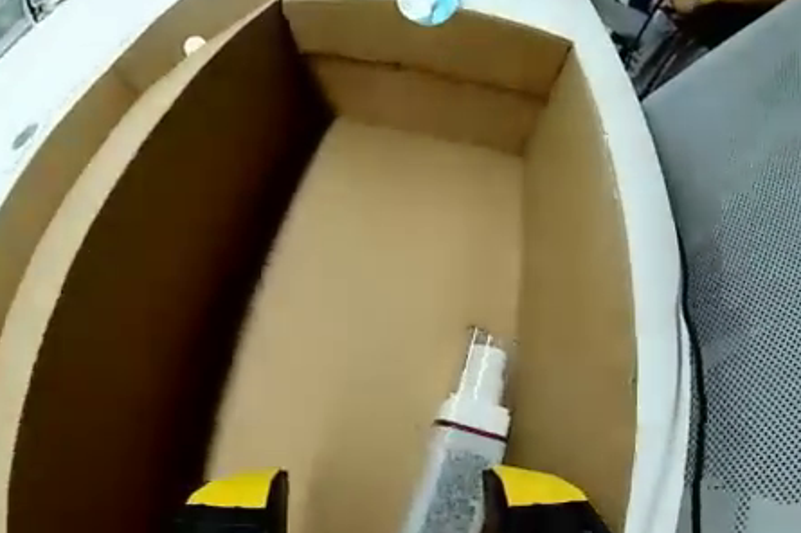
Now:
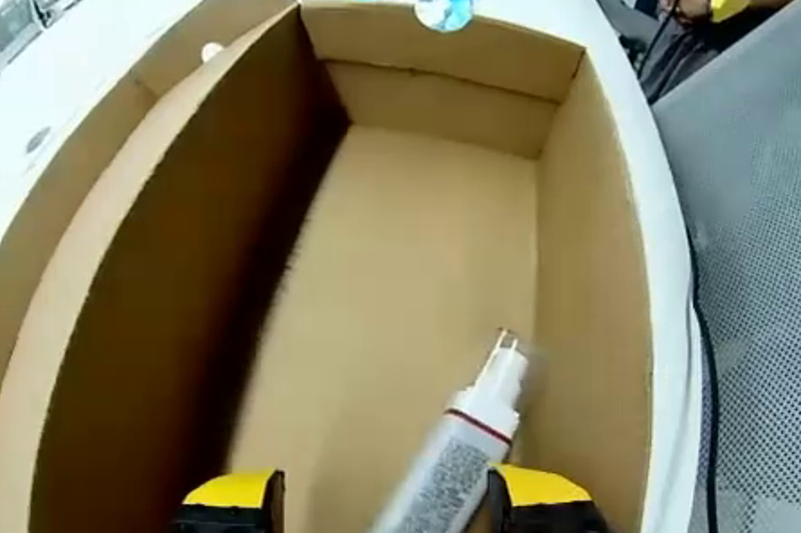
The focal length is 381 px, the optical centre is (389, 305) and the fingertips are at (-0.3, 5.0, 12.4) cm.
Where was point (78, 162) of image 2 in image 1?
[60, 157]
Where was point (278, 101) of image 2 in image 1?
[258, 96]
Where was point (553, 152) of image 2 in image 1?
[539, 149]
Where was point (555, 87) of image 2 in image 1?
[541, 82]
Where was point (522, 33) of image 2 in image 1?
[509, 27]
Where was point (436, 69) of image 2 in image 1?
[420, 64]
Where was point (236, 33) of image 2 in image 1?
[219, 27]
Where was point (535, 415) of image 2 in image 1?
[519, 416]
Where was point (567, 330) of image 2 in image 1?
[549, 331]
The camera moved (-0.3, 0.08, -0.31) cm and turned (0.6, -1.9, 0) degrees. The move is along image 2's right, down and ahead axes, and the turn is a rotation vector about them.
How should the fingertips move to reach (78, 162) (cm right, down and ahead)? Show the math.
In image 1: (60, 157)
Lens distortion: too large to triangulate
Estimated depth ≈ 17.8 cm
Right of the camera ≈ -21.0 cm
Down from the camera ≈ -9.6 cm
Offset = (right, down, depth) − fingertips = (-21.0, -9.6, 17.8) − (-0.3, 5.0, 12.4) = (-20.7, -14.6, 5.4) cm
Between the fingers? no
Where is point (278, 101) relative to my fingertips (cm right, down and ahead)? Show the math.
In image 1: (258, 96)
Lens distortion: too large to triangulate
Estimated depth ≈ 16.6 cm
Right of the camera ≈ -5.6 cm
Down from the camera ≈ -10.2 cm
Offset = (right, down, depth) − fingertips = (-5.6, -10.2, 16.6) − (-0.3, 5.0, 12.4) = (-5.3, -15.2, 4.2) cm
Between the fingers? no
